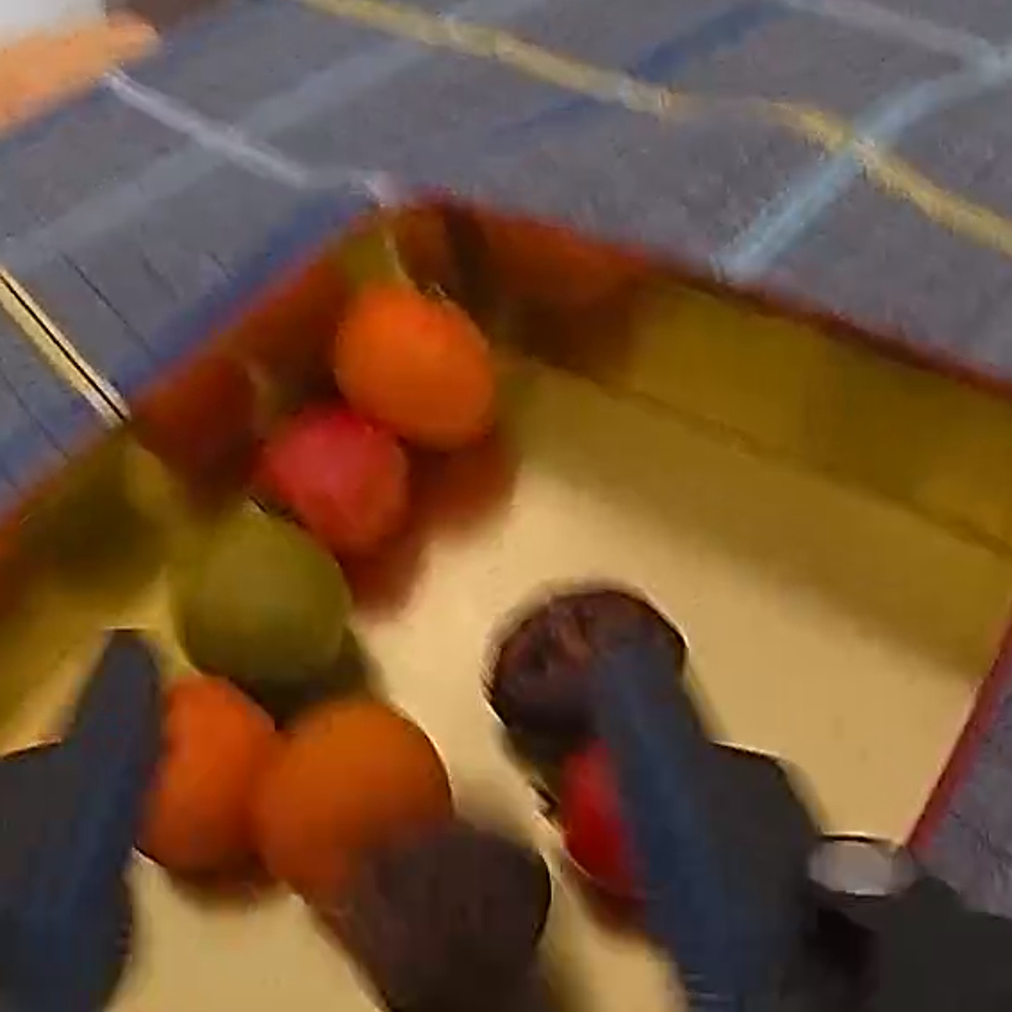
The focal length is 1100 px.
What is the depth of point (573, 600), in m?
0.203
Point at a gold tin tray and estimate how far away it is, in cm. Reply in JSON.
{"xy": [830, 504], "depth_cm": 22.8}
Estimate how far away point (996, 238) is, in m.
0.281
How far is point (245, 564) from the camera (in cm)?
21.4
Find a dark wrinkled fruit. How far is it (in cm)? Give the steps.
Location: (543, 657)
Endpoints: (501, 720), (650, 603)
Span in pixels = sqrt((650 - 501)^2 + (720 - 603)^2) = 189 px
Physical span ≈ 3.6 cm
Depth = focal length * physical span / span in pixels = 1100 * 3.6 / 189 = 21.0 cm
